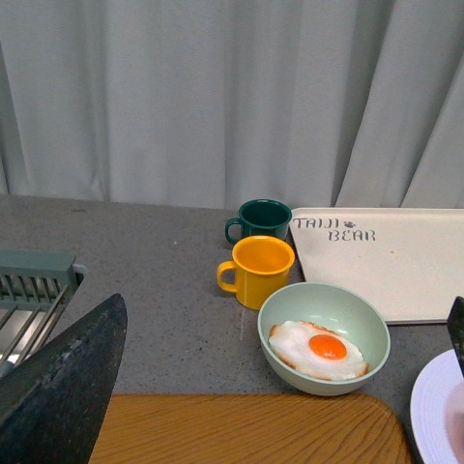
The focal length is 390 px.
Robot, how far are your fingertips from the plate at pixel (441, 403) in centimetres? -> 34.2 centimetres
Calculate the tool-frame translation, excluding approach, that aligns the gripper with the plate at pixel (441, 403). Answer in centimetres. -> right: 17.2 centimetres, down: 25.0 centimetres
